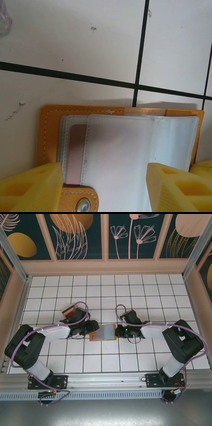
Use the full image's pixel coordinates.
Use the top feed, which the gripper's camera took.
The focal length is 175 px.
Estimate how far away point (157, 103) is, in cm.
14.8
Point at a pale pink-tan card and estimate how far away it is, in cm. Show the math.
Location: (75, 152)
Edges: (72, 184), (78, 124)
Span in pixels = sqrt((78 - 72)^2 + (184 - 124)^2) = 60 px
Physical span ≈ 3.6 cm
Distance from the camera = focal length * physical span / span in pixels = 175 * 3.6 / 60 = 10.5 cm
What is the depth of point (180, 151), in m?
0.15
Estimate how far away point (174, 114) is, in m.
0.15
